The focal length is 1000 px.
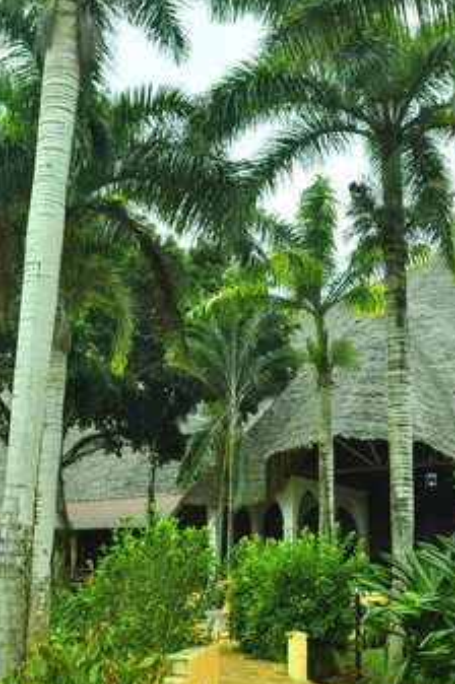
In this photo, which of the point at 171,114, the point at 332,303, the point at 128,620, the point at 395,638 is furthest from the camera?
the point at 332,303

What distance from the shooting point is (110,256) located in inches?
653

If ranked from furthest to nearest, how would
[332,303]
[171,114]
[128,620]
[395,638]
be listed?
[332,303] → [171,114] → [395,638] → [128,620]

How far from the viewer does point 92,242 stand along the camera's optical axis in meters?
15.1

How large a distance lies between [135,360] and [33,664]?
18.6 metres

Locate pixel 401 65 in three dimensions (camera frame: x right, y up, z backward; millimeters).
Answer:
(2340, 3725, -13229)

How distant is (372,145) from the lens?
14.5 meters

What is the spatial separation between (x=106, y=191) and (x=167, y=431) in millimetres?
12699

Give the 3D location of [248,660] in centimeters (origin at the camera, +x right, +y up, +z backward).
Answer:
(31, -453, -1460)

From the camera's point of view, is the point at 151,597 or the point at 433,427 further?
the point at 433,427

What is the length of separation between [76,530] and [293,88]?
1927cm

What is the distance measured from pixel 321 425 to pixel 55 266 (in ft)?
37.7

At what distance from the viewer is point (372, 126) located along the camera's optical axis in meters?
13.8

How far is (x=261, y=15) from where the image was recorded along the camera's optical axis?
11852mm

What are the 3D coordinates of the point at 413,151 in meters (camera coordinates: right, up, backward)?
(2.70, 2.77, -14.30)

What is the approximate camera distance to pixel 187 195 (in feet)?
44.7

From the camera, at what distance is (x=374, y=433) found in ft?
71.1

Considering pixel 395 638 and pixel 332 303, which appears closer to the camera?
pixel 395 638

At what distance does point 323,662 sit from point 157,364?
1234 centimetres

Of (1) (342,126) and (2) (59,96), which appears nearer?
(2) (59,96)

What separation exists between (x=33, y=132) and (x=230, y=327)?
10614 mm

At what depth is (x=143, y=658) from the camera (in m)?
7.60

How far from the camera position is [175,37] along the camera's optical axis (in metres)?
13.0
